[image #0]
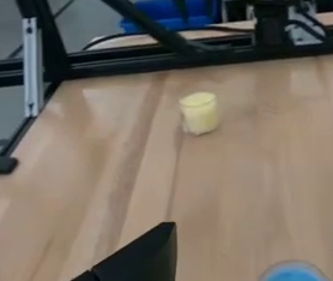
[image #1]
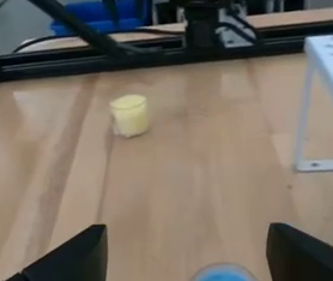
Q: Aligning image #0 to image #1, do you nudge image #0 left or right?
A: left
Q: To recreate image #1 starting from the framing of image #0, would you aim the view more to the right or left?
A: right
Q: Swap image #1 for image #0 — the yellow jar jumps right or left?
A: right
